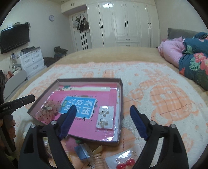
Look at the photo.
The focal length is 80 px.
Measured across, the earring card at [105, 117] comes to 38 millimetres.
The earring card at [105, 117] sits 186 millimetres from the camera.
